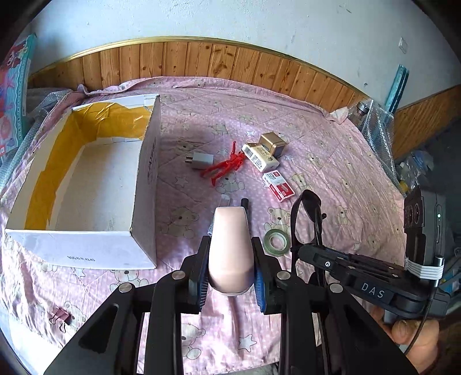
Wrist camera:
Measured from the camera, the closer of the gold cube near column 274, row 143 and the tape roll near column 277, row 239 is the tape roll.
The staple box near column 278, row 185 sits 35.3cm from the camera.
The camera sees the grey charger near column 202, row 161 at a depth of 34.7cm.
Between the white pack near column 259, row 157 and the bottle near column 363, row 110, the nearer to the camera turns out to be the white pack.
